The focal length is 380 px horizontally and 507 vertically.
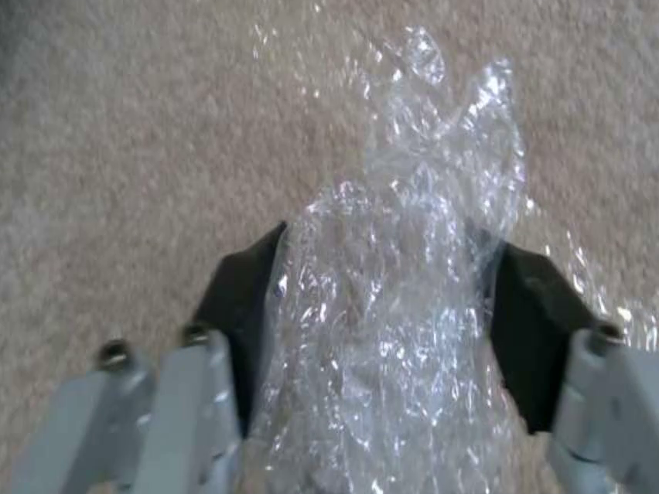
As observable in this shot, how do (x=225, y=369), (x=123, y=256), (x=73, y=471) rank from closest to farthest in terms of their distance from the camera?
(x=73, y=471), (x=225, y=369), (x=123, y=256)

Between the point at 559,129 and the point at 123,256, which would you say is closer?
the point at 123,256

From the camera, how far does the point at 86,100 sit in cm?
16.5

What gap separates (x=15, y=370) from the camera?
0.459ft

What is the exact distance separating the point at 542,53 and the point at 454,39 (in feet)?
0.151

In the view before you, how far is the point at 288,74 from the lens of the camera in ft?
0.589

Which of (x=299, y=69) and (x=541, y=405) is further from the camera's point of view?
(x=299, y=69)

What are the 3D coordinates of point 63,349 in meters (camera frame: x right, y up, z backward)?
(-0.097, -0.028, -0.143)

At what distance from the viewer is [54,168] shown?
0.515 ft

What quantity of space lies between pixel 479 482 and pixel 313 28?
0.166 metres

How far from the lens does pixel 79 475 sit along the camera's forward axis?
64 mm

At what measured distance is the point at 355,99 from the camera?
0.179m

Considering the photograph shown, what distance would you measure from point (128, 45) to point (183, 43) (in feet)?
0.075

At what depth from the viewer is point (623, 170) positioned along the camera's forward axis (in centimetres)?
17.7

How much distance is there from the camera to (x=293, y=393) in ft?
0.472

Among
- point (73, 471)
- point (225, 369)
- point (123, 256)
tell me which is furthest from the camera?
point (123, 256)

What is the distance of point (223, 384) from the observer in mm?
82

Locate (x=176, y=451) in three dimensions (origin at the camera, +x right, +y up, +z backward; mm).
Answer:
(-25, -25, -62)

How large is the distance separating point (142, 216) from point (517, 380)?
14.4 cm

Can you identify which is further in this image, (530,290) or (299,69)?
(299,69)

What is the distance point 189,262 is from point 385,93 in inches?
4.02

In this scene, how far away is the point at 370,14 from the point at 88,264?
152 mm

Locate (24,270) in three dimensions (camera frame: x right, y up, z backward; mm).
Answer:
(-115, -7, -148)
